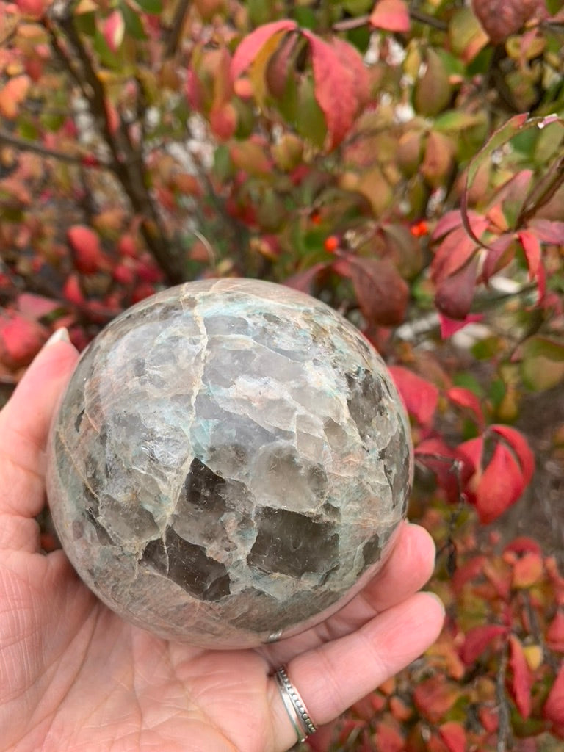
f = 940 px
What is the range offset of the silver ring at [294, 706] behind the polished stone sphere at [228, 463]? Roughly is fine. Use a full sentence.
Along the optical axis, the silver ring at [294, 706] is offset behind the polished stone sphere at [228, 463] by 5 cm.
Could you figure out which of the spot at pixel [470, 463] and the spot at pixel [200, 509] is farther away? Use a full sentence.
As for the spot at pixel [470, 463] and the spot at pixel [200, 509], the farther away is the spot at pixel [470, 463].
i need the depth for the spot at pixel [358, 615]
Roughly is fine. Use a full sentence.
The camera is separated from the spot at pixel [358, 615] by 26 cm.
Guess how far the spot at pixel [460, 48] is from the lens. Roughly is fine. Use a full sentence.
Measured from the camera, the spot at pixel [460, 48] is 25 cm away.
What is the distance between the polished stone sphere at [228, 463] and the spot at pixel [200, 509], measured point to point? Roughly is fine. Use a full sentence.
The straight-line distance between the polished stone sphere at [228, 463] and the spot at pixel [200, 509] is 1 cm.
how far the silver ring at [294, 706] from the spot at pixel [358, 615]
Roughly is fine. Use a full sentence.
The actual distance between the silver ring at [294, 706] and the spot at pixel [358, 615] is close to 3 cm.
What's the distance between the spot at pixel [470, 463] and the spot at pixel [460, 48]? Roughly is fine. Use a full sentence.
Measured in 3D, the distance from the spot at pixel [470, 463] to the spot at pixel [460, 48] is 11 cm.
